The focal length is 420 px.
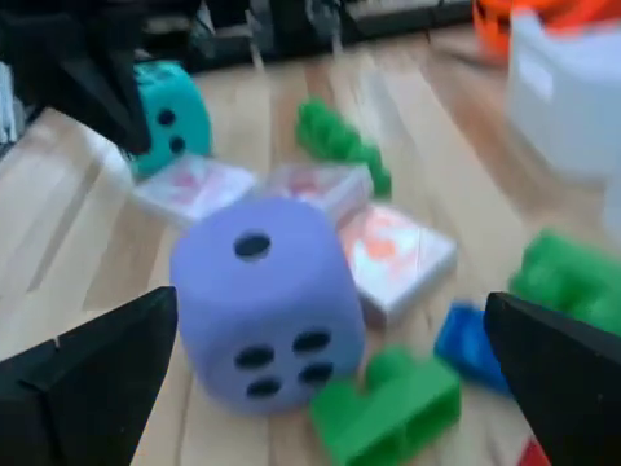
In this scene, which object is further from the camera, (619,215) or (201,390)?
(619,215)

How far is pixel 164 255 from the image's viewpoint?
1.033ft

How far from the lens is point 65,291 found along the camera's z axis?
299 mm

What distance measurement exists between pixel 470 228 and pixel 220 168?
0.20 m

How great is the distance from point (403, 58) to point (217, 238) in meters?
0.42

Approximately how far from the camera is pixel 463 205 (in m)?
0.31

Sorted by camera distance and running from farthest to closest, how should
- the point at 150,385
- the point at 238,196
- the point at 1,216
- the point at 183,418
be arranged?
the point at 1,216 > the point at 238,196 > the point at 183,418 > the point at 150,385

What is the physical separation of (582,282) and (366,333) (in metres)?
0.11

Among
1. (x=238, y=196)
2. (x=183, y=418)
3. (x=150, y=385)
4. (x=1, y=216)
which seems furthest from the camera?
(x=1, y=216)

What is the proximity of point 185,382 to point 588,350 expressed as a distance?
0.21 metres

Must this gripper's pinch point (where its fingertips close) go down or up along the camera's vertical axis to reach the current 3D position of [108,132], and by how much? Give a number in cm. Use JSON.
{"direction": "up", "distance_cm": 7.5}

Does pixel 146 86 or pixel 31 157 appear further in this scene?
pixel 31 157

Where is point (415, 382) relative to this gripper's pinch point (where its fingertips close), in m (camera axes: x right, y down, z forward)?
(0.039, 0.046, 0.075)

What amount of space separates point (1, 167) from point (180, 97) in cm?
25.8

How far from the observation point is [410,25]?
56.9 cm

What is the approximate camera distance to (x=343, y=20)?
22.66 inches

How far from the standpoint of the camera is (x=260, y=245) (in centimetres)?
19.1

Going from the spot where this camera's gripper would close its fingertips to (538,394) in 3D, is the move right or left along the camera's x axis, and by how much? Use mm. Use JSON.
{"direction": "right", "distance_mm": 41}

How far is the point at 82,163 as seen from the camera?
0.44 m

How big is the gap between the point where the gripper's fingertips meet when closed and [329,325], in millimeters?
73

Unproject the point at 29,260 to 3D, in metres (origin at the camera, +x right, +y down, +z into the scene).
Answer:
(-0.229, 0.023, 0.331)

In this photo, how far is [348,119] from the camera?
430mm

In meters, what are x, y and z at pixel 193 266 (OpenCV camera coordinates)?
(-0.052, 0.015, 0.185)

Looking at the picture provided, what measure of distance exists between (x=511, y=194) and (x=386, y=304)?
5.86 inches

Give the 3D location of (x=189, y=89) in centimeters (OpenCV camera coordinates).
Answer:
(-10.7, -12.6, 36.8)

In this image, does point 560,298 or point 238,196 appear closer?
point 560,298

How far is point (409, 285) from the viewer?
24.1 centimetres
